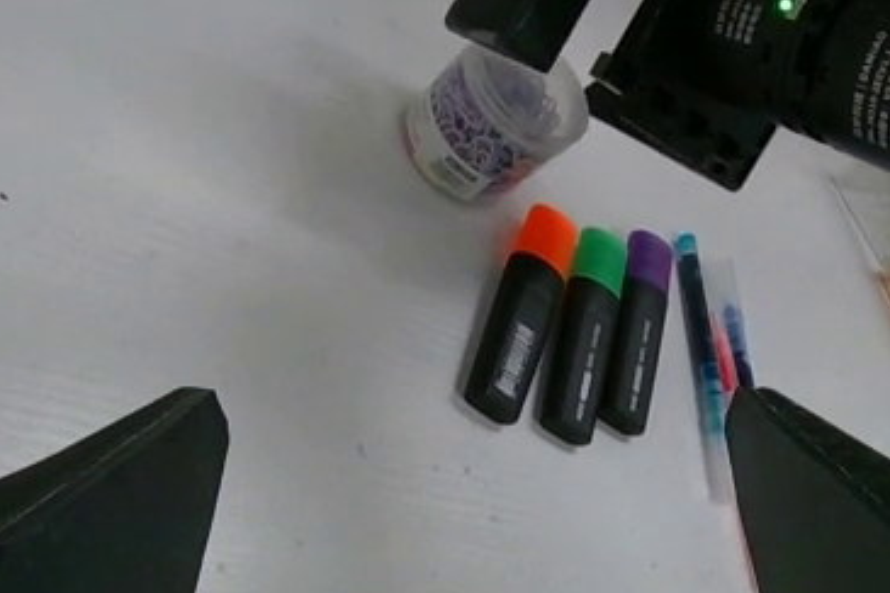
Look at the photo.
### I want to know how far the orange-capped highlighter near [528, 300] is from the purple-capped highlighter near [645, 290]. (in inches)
Roughly 3.0in.

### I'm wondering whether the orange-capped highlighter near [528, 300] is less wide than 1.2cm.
No.

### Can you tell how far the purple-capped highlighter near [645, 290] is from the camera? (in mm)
Roughly 432mm.

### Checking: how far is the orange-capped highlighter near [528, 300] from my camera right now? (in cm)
Roughly 37.9cm.

